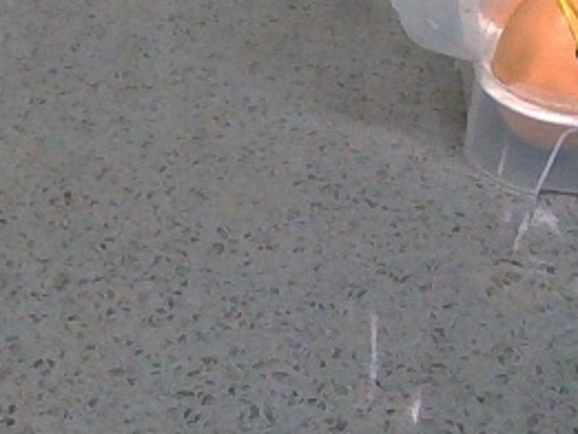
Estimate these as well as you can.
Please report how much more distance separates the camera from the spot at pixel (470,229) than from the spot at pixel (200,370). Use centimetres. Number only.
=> 5.3
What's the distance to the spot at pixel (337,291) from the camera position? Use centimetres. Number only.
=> 24.6
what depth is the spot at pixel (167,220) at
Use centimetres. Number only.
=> 26.1
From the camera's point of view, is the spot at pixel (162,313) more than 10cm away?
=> Yes
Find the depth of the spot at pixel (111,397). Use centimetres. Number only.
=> 21.2
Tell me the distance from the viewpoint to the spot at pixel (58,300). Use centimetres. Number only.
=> 23.3
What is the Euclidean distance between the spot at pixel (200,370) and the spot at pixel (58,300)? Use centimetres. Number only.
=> 4.4
